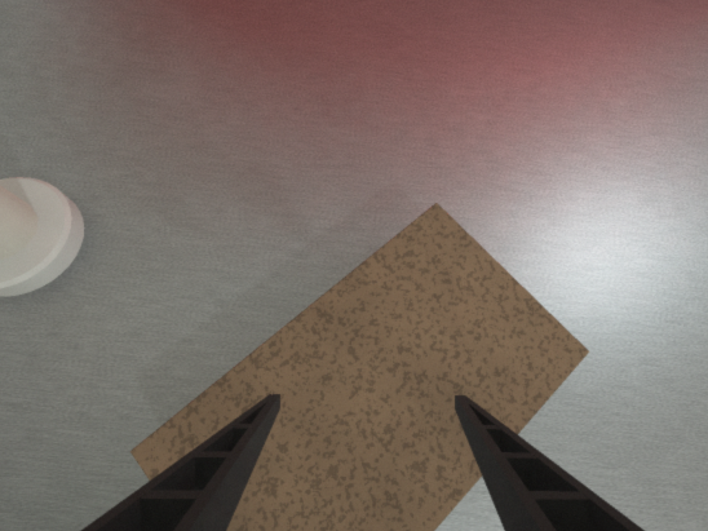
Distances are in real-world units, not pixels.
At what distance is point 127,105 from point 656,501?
1.712ft

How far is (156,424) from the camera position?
29.6cm

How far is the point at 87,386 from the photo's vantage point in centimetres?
30.3

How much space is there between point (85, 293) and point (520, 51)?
45.6cm

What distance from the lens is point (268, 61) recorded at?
0.41 m

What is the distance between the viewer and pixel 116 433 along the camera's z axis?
293 mm

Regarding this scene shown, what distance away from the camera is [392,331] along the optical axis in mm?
261

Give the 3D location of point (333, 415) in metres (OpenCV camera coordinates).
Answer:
(-0.011, 0.085, 0.244)

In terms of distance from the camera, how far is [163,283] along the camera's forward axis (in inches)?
12.95

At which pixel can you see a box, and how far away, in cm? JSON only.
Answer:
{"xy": [377, 399], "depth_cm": 24.8}

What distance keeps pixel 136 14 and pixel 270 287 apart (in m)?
0.32

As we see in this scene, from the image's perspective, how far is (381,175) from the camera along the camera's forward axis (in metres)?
0.37

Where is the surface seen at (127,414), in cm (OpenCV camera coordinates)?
(-15.2, 10.0, 29.8)

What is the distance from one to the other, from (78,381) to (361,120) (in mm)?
301

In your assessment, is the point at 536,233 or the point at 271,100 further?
the point at 271,100

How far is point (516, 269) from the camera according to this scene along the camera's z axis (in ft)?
1.12
